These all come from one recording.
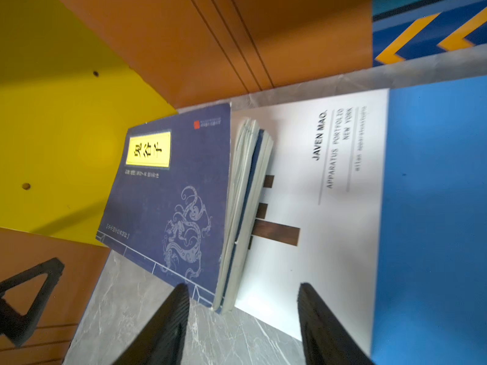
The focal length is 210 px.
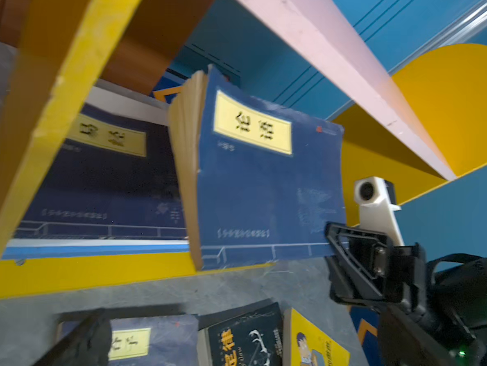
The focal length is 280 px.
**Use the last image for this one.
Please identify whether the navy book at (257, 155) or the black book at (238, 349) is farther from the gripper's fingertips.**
black book

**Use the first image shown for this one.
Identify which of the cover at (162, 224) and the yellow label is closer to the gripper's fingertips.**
cover

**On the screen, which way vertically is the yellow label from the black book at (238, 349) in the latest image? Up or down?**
up

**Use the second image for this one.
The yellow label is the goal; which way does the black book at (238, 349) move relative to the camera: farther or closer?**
closer

